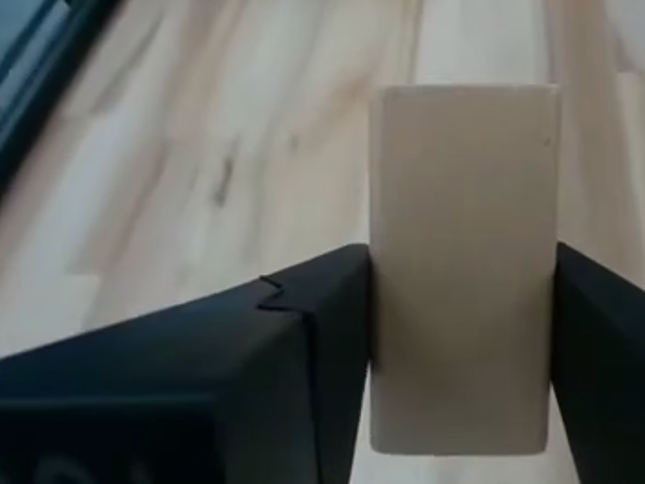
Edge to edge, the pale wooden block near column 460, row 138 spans 28 mm.
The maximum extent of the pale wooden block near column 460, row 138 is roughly 60 mm.
